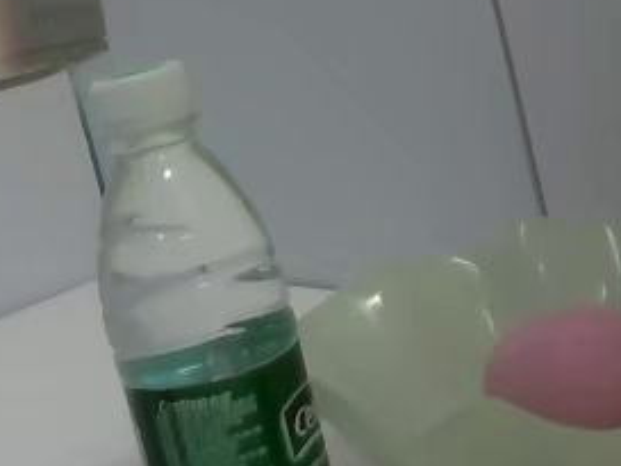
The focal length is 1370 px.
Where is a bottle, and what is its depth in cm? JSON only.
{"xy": [192, 292], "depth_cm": 42.1}
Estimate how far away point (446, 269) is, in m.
0.589
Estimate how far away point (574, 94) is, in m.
0.610
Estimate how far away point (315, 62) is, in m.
0.751
